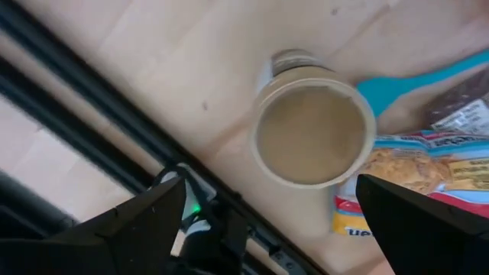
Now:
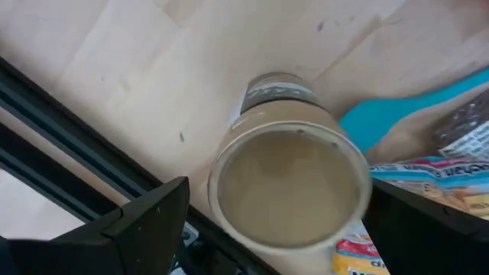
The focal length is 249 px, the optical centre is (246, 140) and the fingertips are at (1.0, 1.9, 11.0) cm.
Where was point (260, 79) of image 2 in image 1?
[282, 53]
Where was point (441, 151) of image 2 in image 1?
[433, 126]
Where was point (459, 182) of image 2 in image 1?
[446, 151]
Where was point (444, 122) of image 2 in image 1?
[437, 101]
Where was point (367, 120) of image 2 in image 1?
[372, 95]
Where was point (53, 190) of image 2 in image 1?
[89, 151]
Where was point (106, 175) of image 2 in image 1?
[139, 137]
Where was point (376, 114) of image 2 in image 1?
[380, 89]
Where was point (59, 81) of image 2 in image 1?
[98, 50]
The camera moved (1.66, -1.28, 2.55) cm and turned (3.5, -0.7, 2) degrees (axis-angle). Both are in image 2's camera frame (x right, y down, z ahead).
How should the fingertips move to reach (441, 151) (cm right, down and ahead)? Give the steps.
In image 1: (433, 126)
Lens distortion: small, but there's too little parallax to triangulate reliably
Estimated depth ≈ 17.6 cm
Right of the camera ≈ 14.0 cm
Down from the camera ≈ 0.8 cm
Offset = (right, down, depth) - fingertips = (14.0, 0.8, 17.6) - (1.0, 1.9, 11.0) = (13.0, -1.1, 6.6) cm
Between the fingers? no
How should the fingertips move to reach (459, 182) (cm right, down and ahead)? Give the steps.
In image 1: (446, 151)
Lens distortion: small
Without the rotation = (446, 151) rotated by (-3.5, 0.7, -2) degrees = (452, 159)
Disparity in y = 159 - 182 = -23 px
Pixels from centre = 159 - 140 = 19 px
Depth = (focal length * move down - pixels from centre * move ahead) / disparity = (249 * (-1.28) - 19 * 2.55) / (-23) = (-318.72 - 48.45) / (-23) = -367.17 / (-23) = 16.0 cm
Right of the camera ≈ 13.9 cm
Down from the camera ≈ 2.7 cm
Offset = (right, down, depth) - fingertips = (13.9, 2.7, 16.0) - (1.0, 1.9, 11.0) = (12.9, 0.8, 5.0) cm
Between the fingers? no
